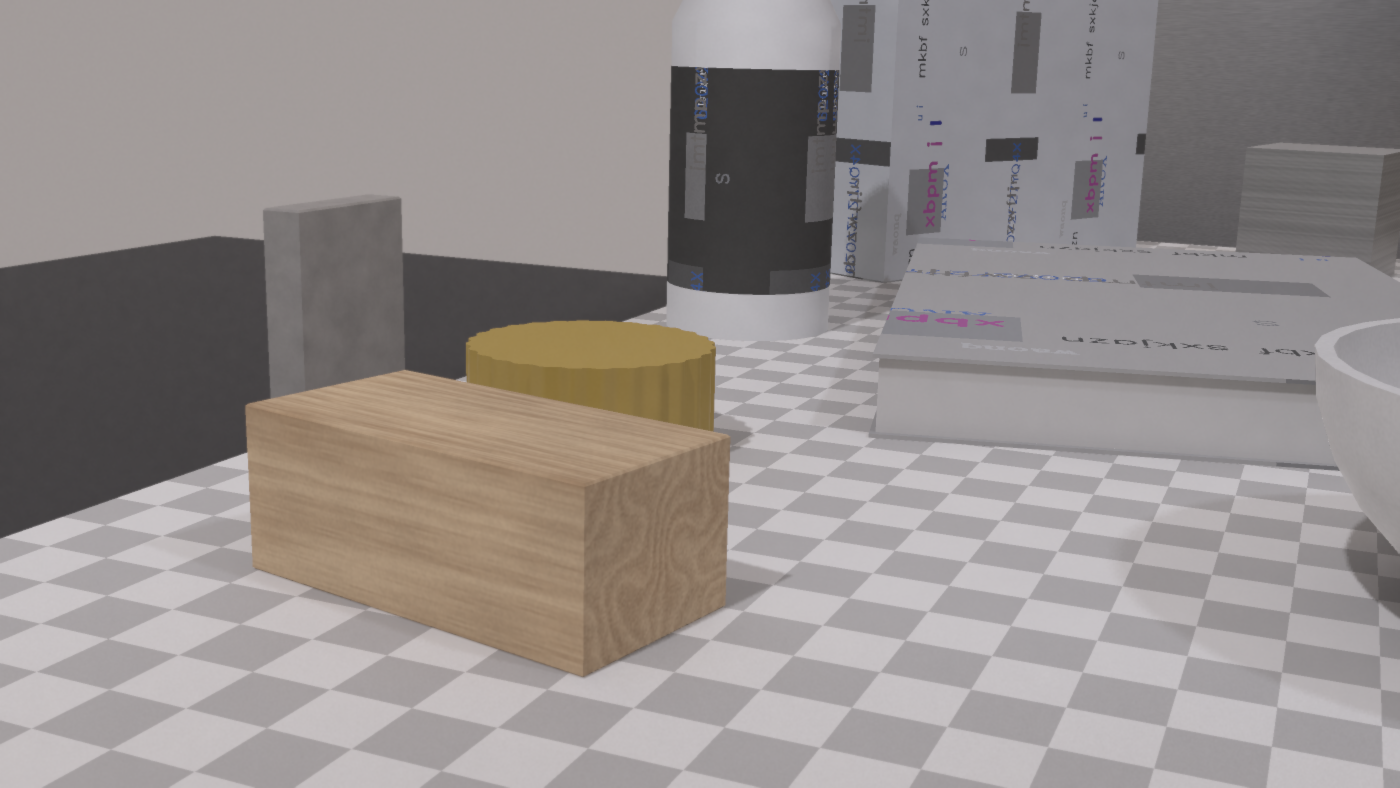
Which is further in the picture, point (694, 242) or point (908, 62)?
point (908, 62)

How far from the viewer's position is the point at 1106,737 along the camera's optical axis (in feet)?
0.679

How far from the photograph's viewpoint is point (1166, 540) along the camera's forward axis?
292 mm

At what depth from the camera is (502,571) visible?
22.8 cm

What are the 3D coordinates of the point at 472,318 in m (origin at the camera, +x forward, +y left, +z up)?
(4.616, 0.702, 0.233)

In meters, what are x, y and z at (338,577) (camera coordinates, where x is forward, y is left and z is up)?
(0.251, 0.061, -0.031)

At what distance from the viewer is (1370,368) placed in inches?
11.02

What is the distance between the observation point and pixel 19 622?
0.238m

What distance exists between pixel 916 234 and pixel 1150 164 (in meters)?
1.376

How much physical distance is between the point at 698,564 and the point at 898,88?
0.385 m

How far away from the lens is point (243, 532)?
0.929 ft

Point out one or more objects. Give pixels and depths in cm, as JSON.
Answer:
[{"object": "block", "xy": [492, 513], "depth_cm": 22.7}]

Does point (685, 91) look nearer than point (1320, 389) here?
No

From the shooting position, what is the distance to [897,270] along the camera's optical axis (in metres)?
0.609

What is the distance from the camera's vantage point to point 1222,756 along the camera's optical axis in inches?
7.96

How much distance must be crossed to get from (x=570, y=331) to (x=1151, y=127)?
1661mm

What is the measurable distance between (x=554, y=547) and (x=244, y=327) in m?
4.372

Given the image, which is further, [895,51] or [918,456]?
[895,51]
